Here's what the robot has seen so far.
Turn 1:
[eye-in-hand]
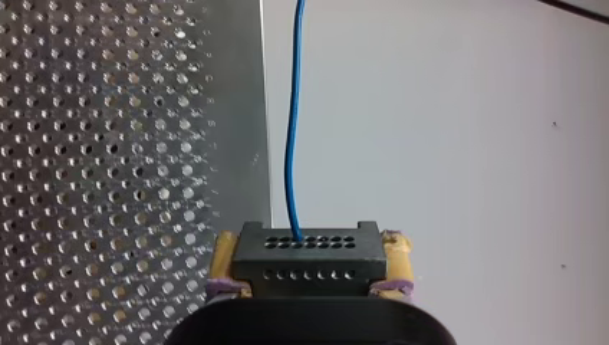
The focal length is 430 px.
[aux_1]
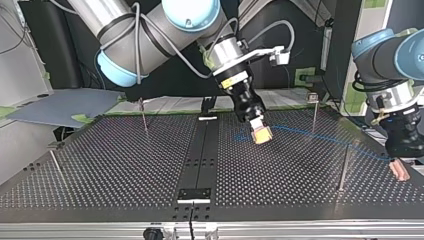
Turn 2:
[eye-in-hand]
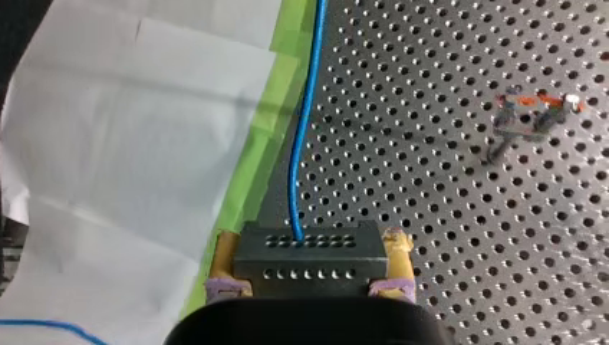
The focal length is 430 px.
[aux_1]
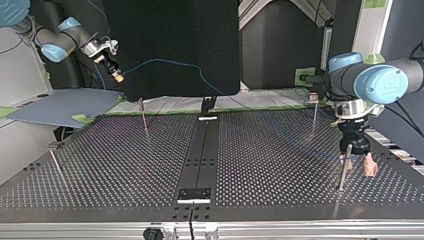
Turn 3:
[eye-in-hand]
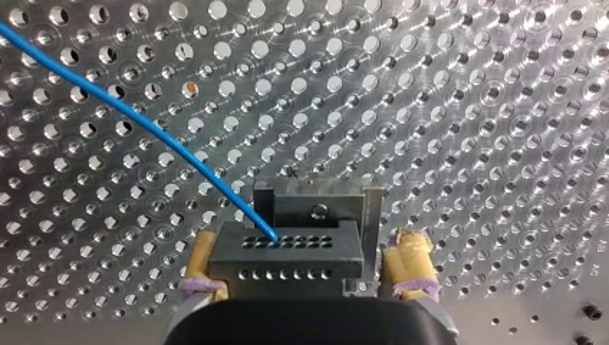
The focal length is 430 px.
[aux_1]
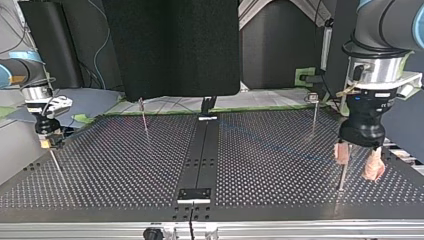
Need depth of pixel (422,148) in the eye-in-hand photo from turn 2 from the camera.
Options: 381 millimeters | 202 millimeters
381 millimeters
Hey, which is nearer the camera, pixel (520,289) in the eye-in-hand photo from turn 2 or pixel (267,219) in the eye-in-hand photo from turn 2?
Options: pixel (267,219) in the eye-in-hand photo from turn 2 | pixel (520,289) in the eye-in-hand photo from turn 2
pixel (520,289) in the eye-in-hand photo from turn 2
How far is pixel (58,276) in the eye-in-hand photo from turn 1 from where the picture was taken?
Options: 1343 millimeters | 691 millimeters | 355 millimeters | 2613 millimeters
355 millimeters
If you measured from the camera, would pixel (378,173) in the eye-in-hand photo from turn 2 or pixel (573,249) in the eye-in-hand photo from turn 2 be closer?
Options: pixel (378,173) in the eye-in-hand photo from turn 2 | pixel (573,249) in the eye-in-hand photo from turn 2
pixel (573,249) in the eye-in-hand photo from turn 2
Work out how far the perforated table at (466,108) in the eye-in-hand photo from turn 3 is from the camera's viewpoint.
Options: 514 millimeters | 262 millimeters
262 millimeters
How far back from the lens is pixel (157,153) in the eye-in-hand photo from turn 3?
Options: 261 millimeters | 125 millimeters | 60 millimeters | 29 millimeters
261 millimeters
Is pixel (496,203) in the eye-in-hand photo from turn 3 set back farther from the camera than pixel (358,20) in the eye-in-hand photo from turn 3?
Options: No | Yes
Yes
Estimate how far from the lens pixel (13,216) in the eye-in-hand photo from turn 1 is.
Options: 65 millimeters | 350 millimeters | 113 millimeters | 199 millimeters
350 millimeters
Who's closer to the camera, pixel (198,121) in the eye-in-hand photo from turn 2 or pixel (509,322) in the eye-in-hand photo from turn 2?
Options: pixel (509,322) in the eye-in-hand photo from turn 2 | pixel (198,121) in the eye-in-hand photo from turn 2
pixel (509,322) in the eye-in-hand photo from turn 2
